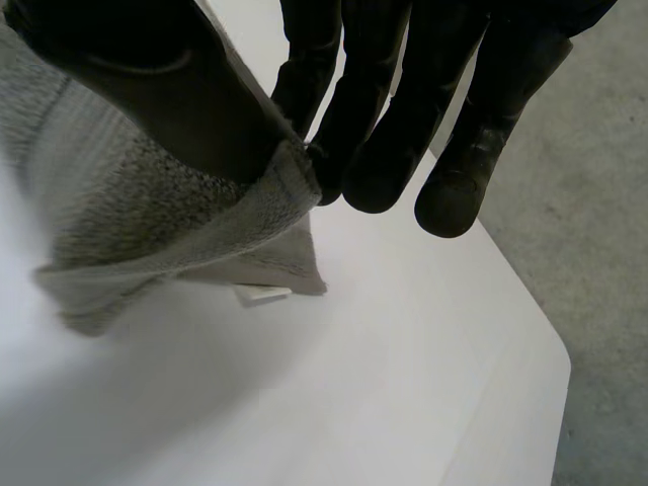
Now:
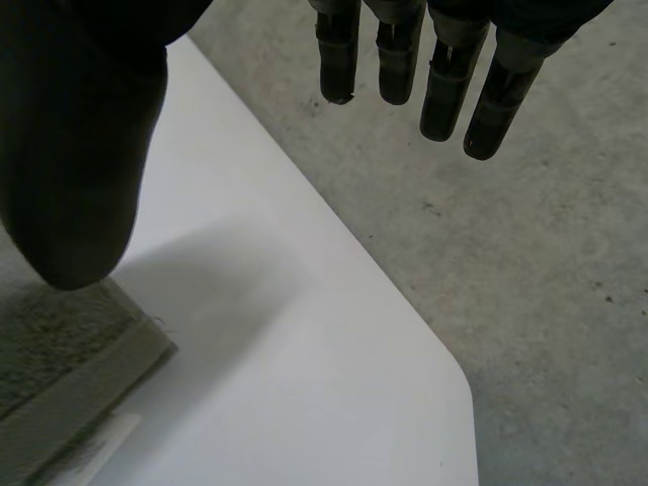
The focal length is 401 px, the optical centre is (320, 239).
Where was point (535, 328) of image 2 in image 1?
[639, 322]
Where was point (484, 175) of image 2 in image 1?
[605, 188]
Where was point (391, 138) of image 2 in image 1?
[525, 153]
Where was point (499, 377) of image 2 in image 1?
[601, 360]
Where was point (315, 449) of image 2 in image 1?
[447, 342]
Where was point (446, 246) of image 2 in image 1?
[563, 243]
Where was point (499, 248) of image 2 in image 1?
[612, 250]
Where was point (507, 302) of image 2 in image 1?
[615, 296]
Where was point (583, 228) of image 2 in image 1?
out of view
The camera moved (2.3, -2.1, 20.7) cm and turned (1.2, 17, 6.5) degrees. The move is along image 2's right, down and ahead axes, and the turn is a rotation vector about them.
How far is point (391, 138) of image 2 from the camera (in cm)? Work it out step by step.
Same point in image 1: (525, 153)
Lens distortion: small
Corrected for the turn = (525, 153) rotated by (-1.2, -17, -6.5) degrees = (382, 155)
Parallax in y = 155 - 138 = 17 px
Pixels from centre = 155 - 239 = -84 px
Depth = (focal length · move down - pixels from centre · move ahead) / parallax = (401 · (-2.1) - (-84) · 20.7) / 17 = (-842.1 - (-1738.8)) / 17 = 896.7 / 17 = 52.7 cm
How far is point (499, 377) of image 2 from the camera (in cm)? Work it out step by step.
Same point in image 1: (601, 360)
Lens distortion: small
Corrected for the turn = (601, 360) rotated by (-1.2, -17, -6.5) degrees = (462, 329)
Parallax in y = 329 - 377 = -48 px
Pixels from centre = 329 - 239 = 90 px
Depth = (focal length · move down - pixels from centre · move ahead) / parallax = (401 · (-2.1) - 90 · 20.7) / (-48) = (-842.1 - 1863) / (-48) = -2705.1 / (-48) = 56.4 cm
